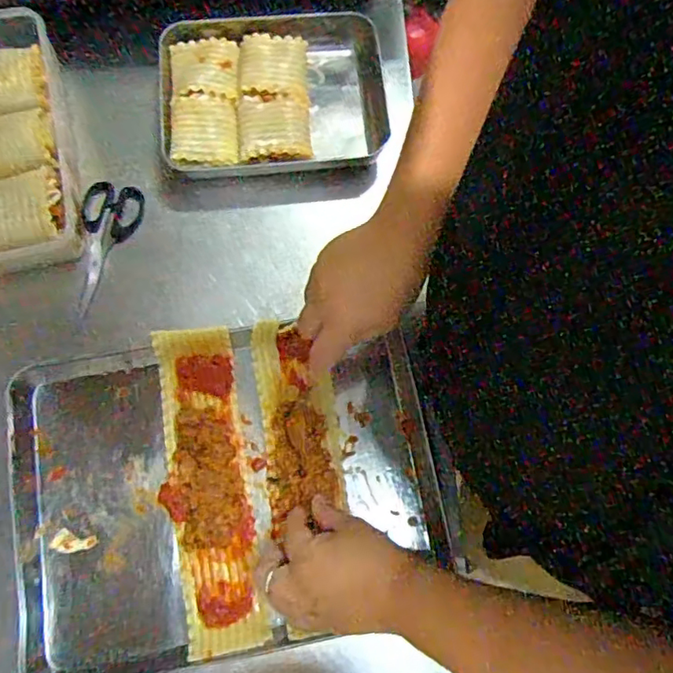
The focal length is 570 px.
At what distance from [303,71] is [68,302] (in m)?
0.374

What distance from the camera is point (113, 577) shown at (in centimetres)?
53.1

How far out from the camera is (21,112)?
0.583m

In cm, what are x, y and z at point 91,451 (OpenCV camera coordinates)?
(-24.5, 11.5, 56.5)

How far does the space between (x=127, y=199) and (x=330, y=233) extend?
229 millimetres

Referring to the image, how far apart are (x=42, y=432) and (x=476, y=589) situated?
1.412 ft

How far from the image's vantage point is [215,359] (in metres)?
0.584

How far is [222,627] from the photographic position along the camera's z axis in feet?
1.708

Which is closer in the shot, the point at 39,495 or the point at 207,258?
the point at 39,495

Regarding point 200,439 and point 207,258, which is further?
point 207,258

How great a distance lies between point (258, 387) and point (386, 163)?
286 mm

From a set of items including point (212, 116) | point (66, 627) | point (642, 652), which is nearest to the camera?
point (642, 652)

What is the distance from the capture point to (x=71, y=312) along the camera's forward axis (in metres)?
0.596

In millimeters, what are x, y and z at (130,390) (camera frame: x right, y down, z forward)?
(-211, 55, 580)

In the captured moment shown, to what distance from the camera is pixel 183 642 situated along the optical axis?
1.678 feet

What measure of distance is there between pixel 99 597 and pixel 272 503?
0.177 metres

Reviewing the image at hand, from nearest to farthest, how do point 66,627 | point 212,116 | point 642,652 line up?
1. point 642,652
2. point 66,627
3. point 212,116

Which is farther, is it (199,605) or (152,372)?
(152,372)

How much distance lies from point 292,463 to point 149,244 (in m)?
0.291

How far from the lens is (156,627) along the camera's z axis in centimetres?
51.5

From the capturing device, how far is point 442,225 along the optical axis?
0.459 m

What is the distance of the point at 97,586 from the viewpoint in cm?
52.8

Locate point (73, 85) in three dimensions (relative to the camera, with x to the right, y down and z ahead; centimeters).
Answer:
(-28.5, -27.2, 61.3)
